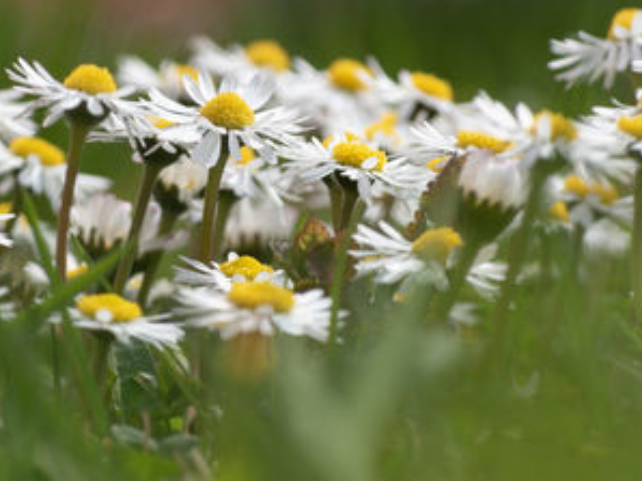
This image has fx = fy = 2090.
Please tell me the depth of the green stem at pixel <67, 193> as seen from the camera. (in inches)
12.3 inches
